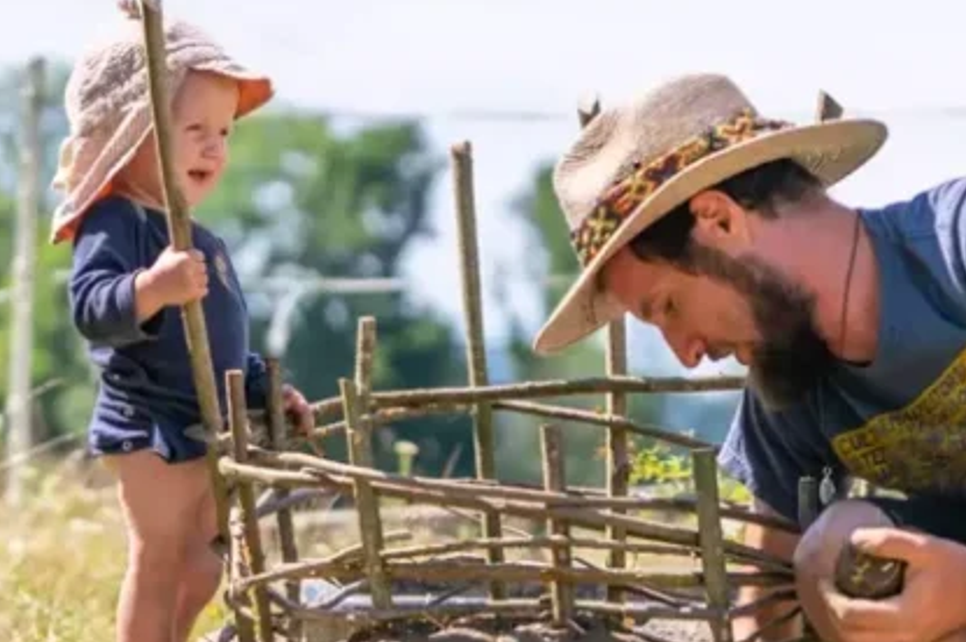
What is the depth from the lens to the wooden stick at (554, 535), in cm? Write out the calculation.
Edge pixels: (550, 424), (562, 622)
Actual span across the view ≈ 30.7 cm
Apparent span = √((562 - 550)² + (622 - 424)²) = 198 px
Focal length ≈ 2700 px
Depth = focal length × actual span / apparent span = 2700 × 30.7 / 198 = 418.6 cm
